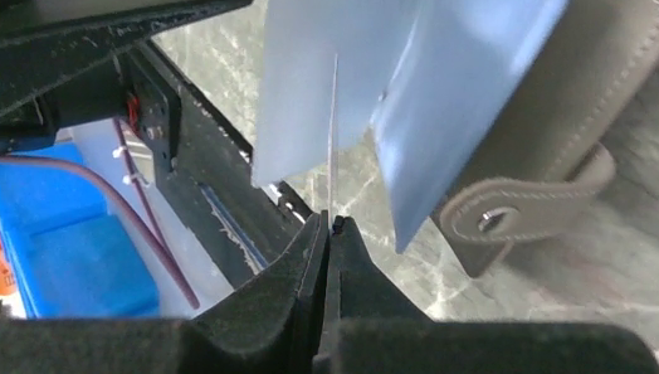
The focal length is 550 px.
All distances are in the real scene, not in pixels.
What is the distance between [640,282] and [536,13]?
0.083m

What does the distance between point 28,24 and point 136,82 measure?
0.298 meters

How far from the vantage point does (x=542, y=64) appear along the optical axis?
0.143 m

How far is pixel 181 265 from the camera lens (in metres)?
0.498

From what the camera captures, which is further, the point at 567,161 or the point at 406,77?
the point at 406,77

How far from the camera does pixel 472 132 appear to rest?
0.141 meters

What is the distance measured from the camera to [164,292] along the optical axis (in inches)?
22.59

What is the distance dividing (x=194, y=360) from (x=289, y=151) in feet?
0.539

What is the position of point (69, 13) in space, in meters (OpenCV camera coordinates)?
(-0.076, -0.051, 0.160)

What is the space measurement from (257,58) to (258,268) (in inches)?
5.32

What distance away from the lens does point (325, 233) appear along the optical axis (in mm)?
126

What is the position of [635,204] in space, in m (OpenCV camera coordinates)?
(0.083, 0.005, 0.145)

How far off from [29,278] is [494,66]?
0.577 m

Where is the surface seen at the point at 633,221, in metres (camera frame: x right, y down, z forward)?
(0.084, 0.009, 0.147)

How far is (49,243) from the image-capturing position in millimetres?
613

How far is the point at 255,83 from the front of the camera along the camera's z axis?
11.78 inches

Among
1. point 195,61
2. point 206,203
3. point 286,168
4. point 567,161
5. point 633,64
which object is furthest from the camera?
point 206,203

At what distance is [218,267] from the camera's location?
0.416 meters

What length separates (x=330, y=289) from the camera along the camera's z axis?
9.2 cm

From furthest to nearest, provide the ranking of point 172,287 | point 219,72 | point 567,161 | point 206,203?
1. point 172,287
2. point 206,203
3. point 219,72
4. point 567,161

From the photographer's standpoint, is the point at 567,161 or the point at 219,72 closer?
the point at 567,161

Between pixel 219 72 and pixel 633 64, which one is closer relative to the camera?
pixel 633 64

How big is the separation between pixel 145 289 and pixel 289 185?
0.350 m
